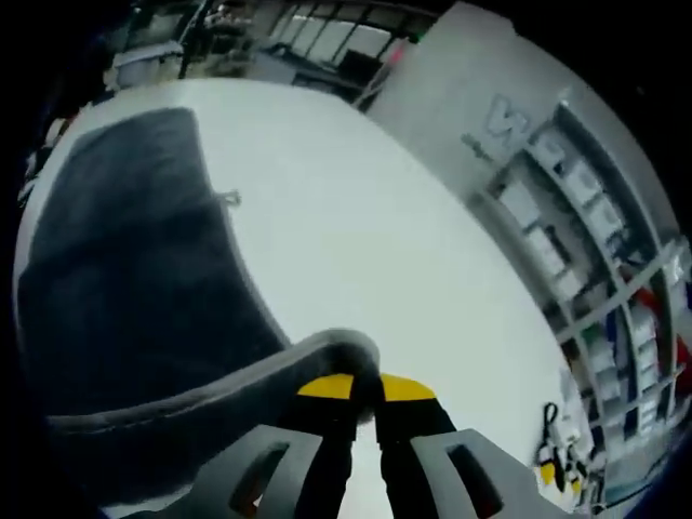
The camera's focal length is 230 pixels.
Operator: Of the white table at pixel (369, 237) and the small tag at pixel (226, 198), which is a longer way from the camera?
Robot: The white table.
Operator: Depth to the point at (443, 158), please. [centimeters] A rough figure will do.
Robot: 221 cm.
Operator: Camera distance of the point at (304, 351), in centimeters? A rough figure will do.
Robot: It's about 11 cm away.
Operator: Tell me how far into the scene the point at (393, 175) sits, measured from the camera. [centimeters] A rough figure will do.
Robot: Approximately 56 cm.
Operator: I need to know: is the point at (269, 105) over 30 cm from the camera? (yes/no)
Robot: Yes
